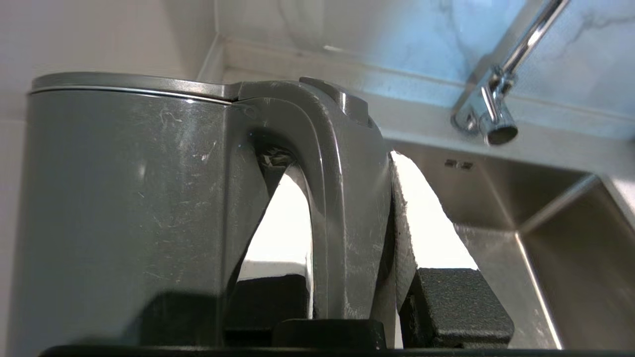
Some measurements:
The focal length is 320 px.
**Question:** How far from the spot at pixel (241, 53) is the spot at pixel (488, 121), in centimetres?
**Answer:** It's about 37.6 cm.

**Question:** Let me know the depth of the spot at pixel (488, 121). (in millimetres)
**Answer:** It's 458 mm away.

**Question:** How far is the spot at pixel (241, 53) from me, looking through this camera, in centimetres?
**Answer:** That's 48.4 cm.

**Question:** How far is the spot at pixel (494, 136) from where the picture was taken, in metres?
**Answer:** The camera is 0.468 m from the spot at pixel (494, 136).

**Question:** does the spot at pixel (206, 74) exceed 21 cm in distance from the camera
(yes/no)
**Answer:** yes

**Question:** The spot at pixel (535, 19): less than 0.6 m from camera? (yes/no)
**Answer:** yes

